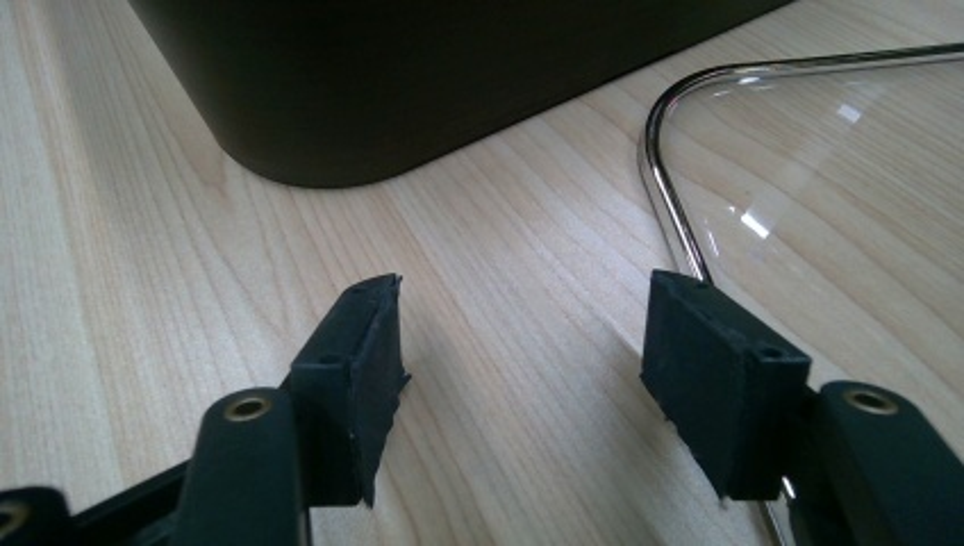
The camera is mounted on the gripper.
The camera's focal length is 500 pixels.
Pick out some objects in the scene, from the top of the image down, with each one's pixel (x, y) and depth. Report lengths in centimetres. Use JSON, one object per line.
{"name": "black bin", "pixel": [296, 92], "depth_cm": 10.7}
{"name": "clear plastic tray", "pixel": [824, 196], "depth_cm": 13.1}

